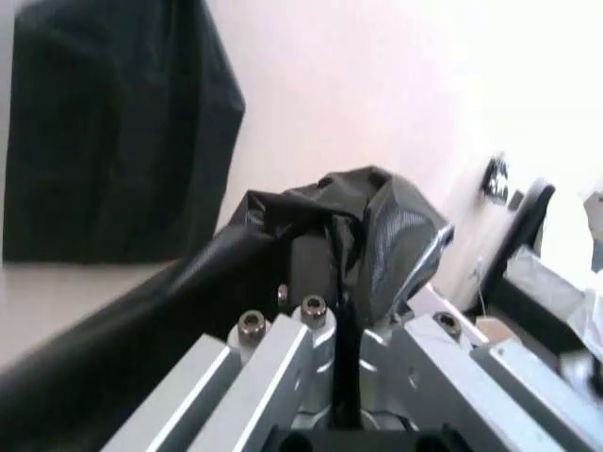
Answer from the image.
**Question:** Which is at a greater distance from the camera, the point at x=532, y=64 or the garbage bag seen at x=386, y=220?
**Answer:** The point at x=532, y=64

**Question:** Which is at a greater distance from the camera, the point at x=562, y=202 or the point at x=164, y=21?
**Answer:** The point at x=562, y=202

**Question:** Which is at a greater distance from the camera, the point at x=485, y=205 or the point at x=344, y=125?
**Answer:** The point at x=485, y=205

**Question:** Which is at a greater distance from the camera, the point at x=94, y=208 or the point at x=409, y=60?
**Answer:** The point at x=409, y=60

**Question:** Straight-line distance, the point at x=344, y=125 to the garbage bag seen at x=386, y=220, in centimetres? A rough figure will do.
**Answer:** 64 cm

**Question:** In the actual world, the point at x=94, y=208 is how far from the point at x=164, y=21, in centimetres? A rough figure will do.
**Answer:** 22 cm

